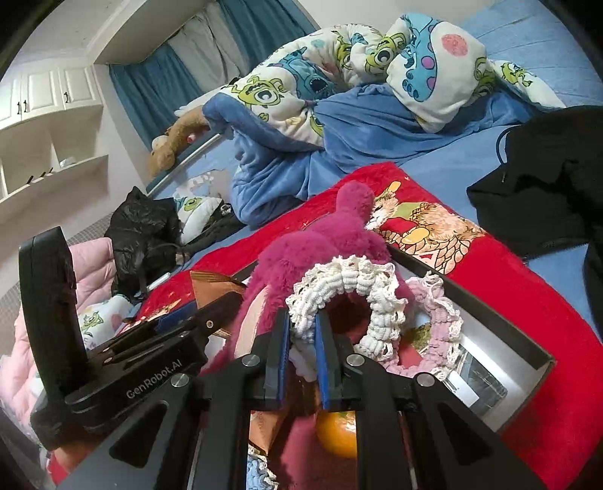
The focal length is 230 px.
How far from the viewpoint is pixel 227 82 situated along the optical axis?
1.39 metres

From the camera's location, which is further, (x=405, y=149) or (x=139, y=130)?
(x=139, y=130)

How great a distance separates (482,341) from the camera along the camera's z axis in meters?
0.09

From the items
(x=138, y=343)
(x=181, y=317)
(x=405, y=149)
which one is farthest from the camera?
(x=405, y=149)

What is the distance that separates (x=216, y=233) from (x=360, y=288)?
964mm

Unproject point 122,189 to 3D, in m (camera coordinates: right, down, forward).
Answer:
(-1.360, -0.508, 1.334)

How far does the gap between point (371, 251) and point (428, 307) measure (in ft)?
0.18

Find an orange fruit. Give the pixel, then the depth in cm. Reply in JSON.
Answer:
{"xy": [337, 434], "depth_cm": 8.5}

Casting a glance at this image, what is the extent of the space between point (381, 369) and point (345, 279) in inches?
2.08

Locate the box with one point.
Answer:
(502, 336)

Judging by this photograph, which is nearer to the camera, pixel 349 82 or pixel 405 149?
pixel 405 149

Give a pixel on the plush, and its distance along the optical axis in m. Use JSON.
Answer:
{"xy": [320, 241], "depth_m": 0.144}

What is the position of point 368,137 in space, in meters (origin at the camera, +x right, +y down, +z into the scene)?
(0.199, -0.349, 0.599)

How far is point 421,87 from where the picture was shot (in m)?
0.43

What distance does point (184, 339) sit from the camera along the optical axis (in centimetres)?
9.7

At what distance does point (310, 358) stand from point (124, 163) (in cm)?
185.3

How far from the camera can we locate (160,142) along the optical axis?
1223mm

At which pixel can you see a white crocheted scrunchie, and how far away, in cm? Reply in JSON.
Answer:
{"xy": [351, 287], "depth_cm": 11.5}

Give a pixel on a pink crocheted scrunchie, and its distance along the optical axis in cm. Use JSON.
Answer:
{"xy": [437, 320], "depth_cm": 10.5}

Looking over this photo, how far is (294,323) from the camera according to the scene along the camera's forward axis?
115 mm

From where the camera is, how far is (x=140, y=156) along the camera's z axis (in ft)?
4.29

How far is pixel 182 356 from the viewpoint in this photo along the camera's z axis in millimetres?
92
